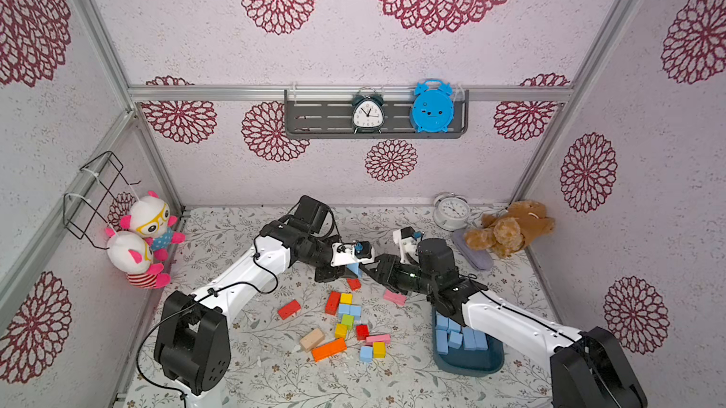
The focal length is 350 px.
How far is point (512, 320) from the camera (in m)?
0.544
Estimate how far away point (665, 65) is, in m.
0.717
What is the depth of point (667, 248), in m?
0.713
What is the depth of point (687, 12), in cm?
67.2
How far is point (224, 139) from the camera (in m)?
1.075
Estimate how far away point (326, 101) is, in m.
0.953
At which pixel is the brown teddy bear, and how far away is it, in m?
(507, 233), 0.968 m
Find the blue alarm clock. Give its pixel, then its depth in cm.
(433, 103), 91.2 cm
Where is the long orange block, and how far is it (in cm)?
(322, 352), 90.7 cm
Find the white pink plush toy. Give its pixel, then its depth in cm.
(127, 251), 84.2 cm
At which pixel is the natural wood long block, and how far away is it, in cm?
(314, 338), 91.0 cm
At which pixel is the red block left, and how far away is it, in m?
(292, 308), 0.994 m
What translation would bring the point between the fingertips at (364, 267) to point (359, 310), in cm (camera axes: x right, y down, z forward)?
-0.3, 12.5, 10.7
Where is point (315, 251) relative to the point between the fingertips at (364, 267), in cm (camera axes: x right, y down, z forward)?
-11.2, -4.1, -11.8
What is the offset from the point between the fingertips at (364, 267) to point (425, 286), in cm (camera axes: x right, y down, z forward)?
11.1, 2.8, -12.9
